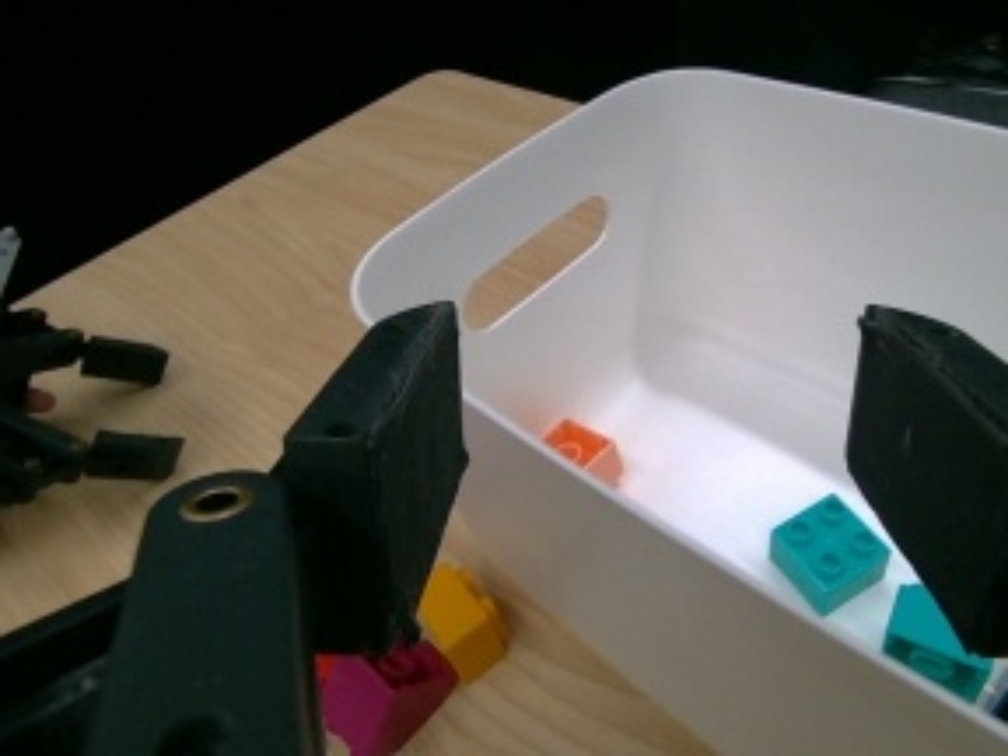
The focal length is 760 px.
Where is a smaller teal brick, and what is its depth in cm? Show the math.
Position in the image: (827, 551)
Opposite edges: (797, 515), (860, 589)
Size in pixels = √((860 − 797)² + (589 − 515)²) = 97 px
True size ≈ 3.4 cm
Distance = focal length × true size ÷ size in pixels = 760 × 3.4 ÷ 97 = 26.6 cm
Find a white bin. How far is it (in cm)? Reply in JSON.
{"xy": [806, 204], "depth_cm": 31.1}
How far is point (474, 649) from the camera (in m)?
0.277
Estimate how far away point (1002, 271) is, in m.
0.269
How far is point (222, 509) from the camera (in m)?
0.067
